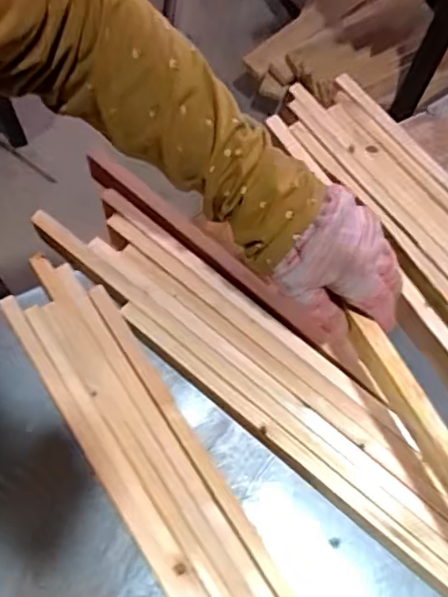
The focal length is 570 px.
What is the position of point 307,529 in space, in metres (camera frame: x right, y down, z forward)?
(0.075, 0.208, 0.491)

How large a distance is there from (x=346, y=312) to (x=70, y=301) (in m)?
0.248

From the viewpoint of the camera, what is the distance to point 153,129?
39.5 centimetres

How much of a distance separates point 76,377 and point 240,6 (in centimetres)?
153.0

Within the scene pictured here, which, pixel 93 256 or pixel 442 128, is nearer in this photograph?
pixel 93 256

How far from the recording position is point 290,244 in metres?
0.427

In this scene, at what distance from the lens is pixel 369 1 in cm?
151.1

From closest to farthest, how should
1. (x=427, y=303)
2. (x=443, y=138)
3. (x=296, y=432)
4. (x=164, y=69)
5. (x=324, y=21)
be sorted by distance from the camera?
(x=164, y=69)
(x=296, y=432)
(x=427, y=303)
(x=443, y=138)
(x=324, y=21)

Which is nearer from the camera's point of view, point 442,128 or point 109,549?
point 109,549

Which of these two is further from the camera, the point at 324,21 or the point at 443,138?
the point at 324,21

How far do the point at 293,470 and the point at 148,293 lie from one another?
211 mm

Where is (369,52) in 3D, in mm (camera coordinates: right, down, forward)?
(321, -538, 1410)

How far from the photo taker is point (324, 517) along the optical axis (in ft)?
1.632

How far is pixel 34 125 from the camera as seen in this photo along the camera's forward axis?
1521 mm

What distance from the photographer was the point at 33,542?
0.480 m

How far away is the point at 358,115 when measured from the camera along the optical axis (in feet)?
2.053

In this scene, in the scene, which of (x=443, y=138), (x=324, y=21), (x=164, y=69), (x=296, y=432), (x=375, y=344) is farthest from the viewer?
(x=324, y=21)

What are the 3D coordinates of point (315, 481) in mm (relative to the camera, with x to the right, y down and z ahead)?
(80, 162, 488)

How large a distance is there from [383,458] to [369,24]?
4.103ft

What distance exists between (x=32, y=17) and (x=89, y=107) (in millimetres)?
76

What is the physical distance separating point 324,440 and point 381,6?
129.4 centimetres

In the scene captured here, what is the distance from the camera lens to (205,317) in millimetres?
528

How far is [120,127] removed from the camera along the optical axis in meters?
0.399
